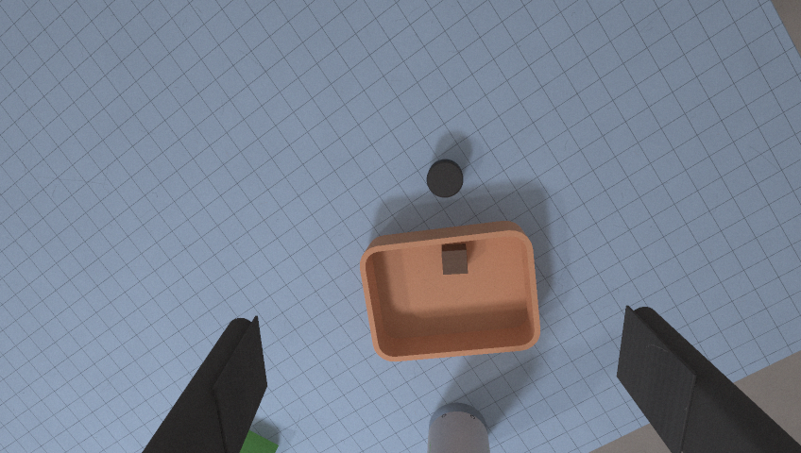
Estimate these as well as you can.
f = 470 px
To line up with the cylinder at [445, 178], the gripper must shift right.
For the fingers to line up with the tray at [451, 304], the hand should shift 1.5 inches right.
Distance from the fingertips to the point at [673, 60]: 14.8 inches.
Projected onto the approach axis, the distance from the fingertips to the tray at [451, 304] comes to 11.4 inches.
Counting only the direction the gripper points, the cube at [454, 259] is ahead of the jaw tips by 10.8 inches.
Compared with the fingertips, the cube at [454, 259] sits off to the side by 1.5 inches right.
The point at [358, 172] sits 12.6 inches from the gripper's fingertips.
Lining my fingers up with the point at [480, 179] takes a sideways move of 2.5 inches right.
